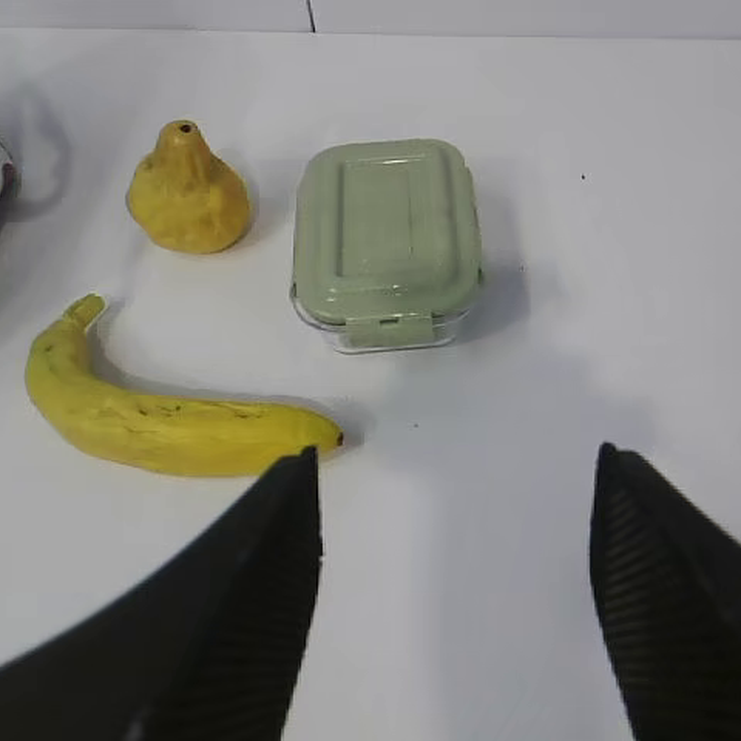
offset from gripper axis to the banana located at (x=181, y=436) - 0.13 meters to the left, then 0.13 meters down
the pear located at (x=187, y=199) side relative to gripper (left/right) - left
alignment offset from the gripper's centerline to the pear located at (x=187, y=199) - 0.16 meters to the left, then 0.04 meters down
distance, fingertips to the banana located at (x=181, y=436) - 0.30 meters
